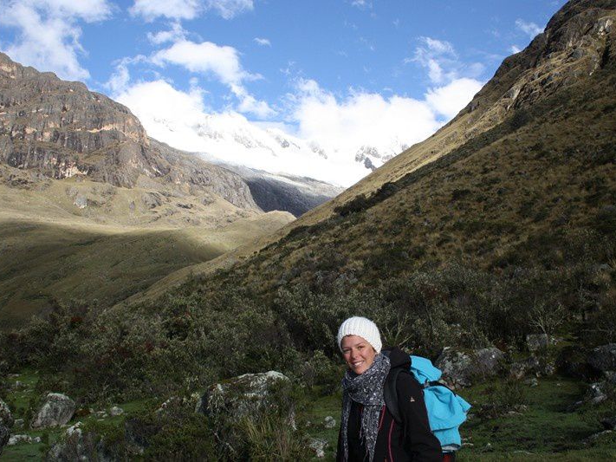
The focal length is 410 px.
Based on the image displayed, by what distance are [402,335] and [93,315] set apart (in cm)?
1800

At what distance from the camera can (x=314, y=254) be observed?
113 ft

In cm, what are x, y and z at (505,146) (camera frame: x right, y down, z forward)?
(1891, -812, 3902)

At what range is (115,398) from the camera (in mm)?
13294

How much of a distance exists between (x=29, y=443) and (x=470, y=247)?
21.7 metres

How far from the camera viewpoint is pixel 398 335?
40.9 feet

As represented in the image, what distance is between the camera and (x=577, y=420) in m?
7.14

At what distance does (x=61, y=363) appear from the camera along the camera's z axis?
17.7 meters

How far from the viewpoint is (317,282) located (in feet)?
88.5

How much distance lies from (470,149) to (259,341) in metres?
42.7

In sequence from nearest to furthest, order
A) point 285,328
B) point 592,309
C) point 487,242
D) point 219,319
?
point 592,309 < point 285,328 < point 219,319 < point 487,242

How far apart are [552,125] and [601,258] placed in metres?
26.2

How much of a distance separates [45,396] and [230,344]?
17.9ft

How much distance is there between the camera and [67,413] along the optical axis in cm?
1155

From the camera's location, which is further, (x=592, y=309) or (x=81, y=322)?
(x=81, y=322)

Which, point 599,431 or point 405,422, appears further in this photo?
point 599,431

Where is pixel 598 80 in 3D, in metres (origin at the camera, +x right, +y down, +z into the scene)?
(31.89, -16.55, 44.47)

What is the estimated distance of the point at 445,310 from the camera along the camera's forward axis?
572 inches

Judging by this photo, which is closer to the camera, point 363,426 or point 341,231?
point 363,426

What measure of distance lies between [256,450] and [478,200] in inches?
1096

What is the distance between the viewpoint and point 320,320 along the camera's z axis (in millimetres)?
15382

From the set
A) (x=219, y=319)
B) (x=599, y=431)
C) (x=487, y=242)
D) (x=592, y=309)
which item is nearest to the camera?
(x=599, y=431)

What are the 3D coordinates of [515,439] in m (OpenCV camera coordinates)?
(3.52, 3.52, 6.89)
